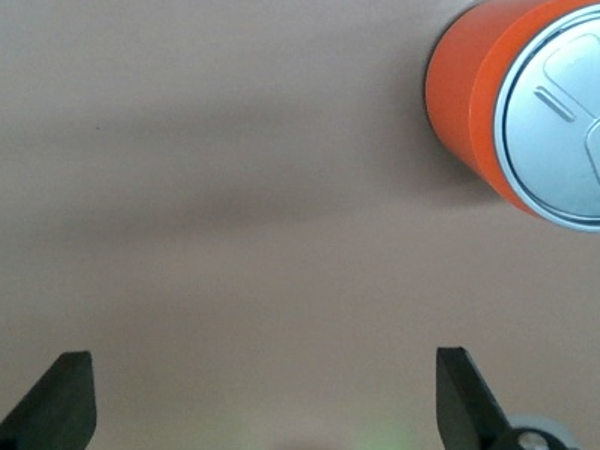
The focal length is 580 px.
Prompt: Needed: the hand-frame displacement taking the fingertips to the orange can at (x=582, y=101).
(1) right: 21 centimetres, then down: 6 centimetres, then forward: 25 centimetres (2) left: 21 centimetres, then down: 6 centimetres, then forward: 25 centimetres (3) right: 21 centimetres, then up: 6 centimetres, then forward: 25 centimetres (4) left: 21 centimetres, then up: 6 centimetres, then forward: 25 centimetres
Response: 3

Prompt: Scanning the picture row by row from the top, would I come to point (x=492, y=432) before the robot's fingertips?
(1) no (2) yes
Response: 1

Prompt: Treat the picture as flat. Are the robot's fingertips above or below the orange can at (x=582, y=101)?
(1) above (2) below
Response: 2

